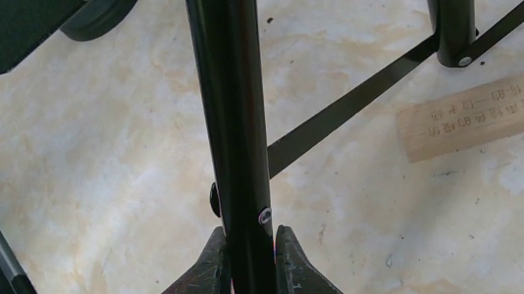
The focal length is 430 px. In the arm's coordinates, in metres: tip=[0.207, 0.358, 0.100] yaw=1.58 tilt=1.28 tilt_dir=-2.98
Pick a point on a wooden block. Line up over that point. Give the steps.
Wooden block: at (520, 103)
Going straight down, the gripper lands at: (336, 272)
Offset right in the image ~ 0.098 m
Offset up in the image ~ 0.068 m
Image right, in the arm's axes = (cos(yaw), sin(yaw)) = (cos(1.58), sin(1.58)) = (-0.009, 1.000)
Image up, in the arm's axes = (-sin(yaw), cos(yaw)) = (-1.000, -0.009)
Move = offset right * image right + offset up * image up = 0.098 * (-0.009, 1.000) + 0.068 * (-1.000, -0.009) = (-0.069, 0.097) m
Goal = tip + move = (0.207, 0.358) + (-0.069, 0.097) = (0.138, 0.455) m
Distance to move = sqrt((-0.069)**2 + 0.097**2) = 0.119 m
Lined up before the move (within 0.02 m)? 0.119 >= 0.02, so no
